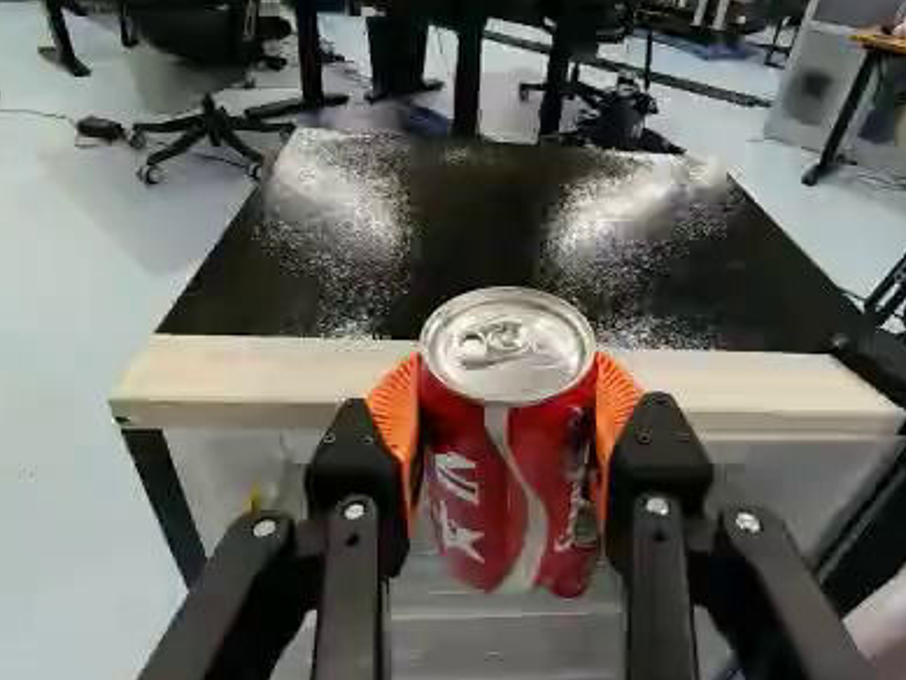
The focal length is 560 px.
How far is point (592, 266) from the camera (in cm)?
41.3
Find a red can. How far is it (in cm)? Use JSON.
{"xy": [508, 471], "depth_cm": 17.6}
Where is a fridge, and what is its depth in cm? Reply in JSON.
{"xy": [464, 224], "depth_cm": 44.4}
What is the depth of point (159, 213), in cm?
192.7
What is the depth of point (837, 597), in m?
0.39
